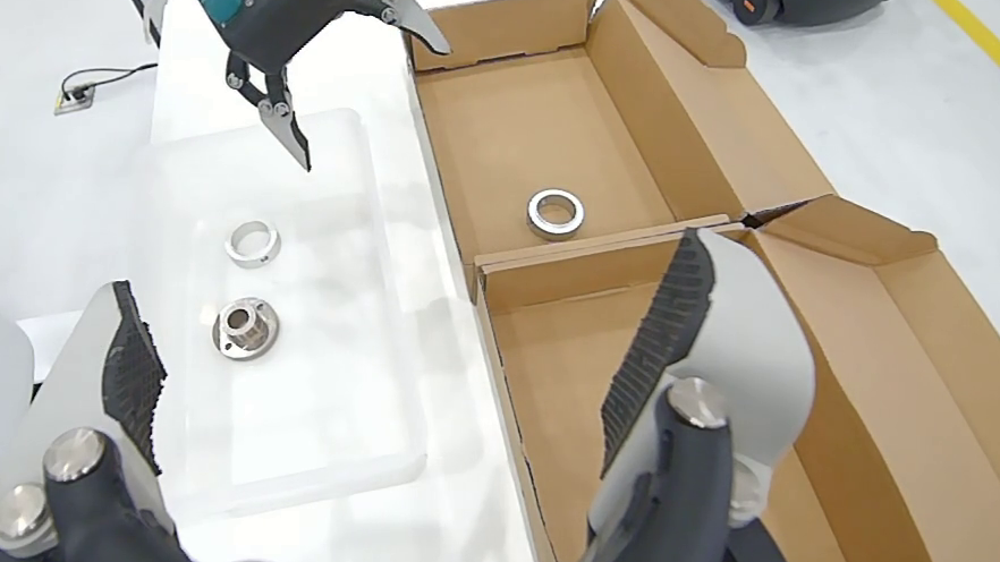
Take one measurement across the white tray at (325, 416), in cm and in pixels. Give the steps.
Physical size ≈ 31.6 cm
Opposite edges: (235, 131), (302, 502)
Size in the image = √((302 - 235)² + (502 - 131)²) = 377 px
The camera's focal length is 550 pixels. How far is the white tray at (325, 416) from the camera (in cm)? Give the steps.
Distance = focal length · physical size / size in the image = 550 · 31.6 / 377 = 46.1 cm
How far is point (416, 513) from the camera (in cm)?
38.8
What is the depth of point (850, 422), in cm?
34.1
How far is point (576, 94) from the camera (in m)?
0.591
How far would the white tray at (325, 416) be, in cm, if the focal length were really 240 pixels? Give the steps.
Distance = focal length · physical size / size in the image = 240 · 31.6 / 377 = 20.1 cm
